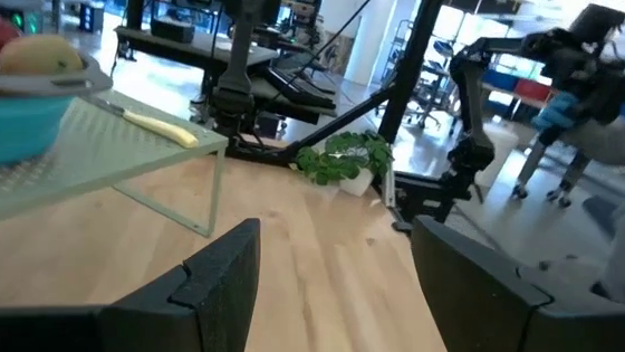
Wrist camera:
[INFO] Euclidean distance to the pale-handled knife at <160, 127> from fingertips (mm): 355
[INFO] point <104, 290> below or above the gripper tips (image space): below
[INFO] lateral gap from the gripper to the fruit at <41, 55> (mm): 220 to the left
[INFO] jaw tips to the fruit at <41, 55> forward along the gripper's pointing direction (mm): 205
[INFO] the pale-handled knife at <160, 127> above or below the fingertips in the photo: above
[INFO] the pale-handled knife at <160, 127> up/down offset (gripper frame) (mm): 44 down
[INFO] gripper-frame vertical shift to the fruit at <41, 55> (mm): 41 up
